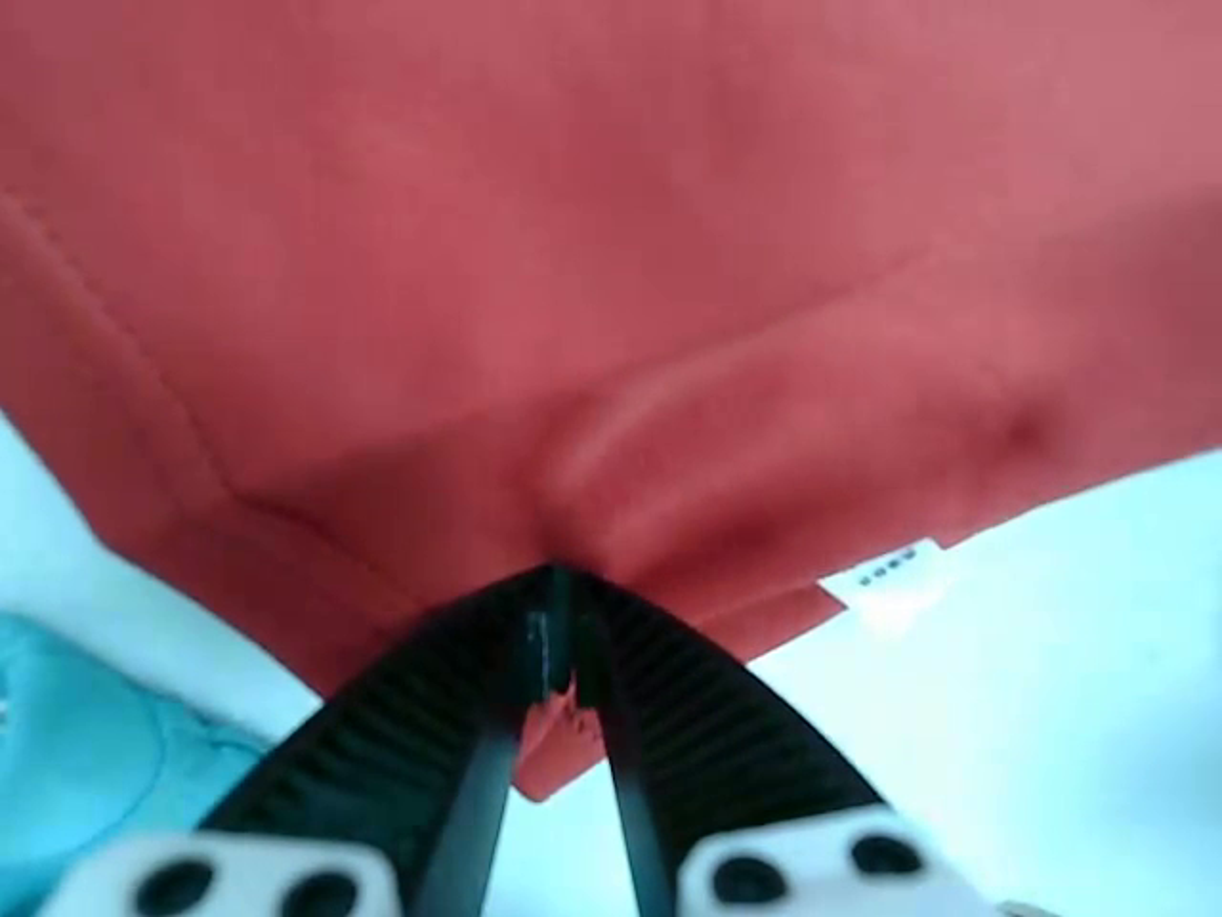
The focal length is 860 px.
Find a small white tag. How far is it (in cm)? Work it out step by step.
Position in the image: (892, 587)
Edge pixels: (852, 610), (948, 572)
Size in pixels = sqrt((948 - 852)^2 + (610 - 572)^2) = 103 px
Real size ≈ 1.4 cm
Distance = focal length * real size / size in pixels = 860 * 1.4 / 103 = 11.7 cm
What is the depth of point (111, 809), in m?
0.111
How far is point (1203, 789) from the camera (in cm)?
14.6
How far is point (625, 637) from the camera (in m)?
0.109
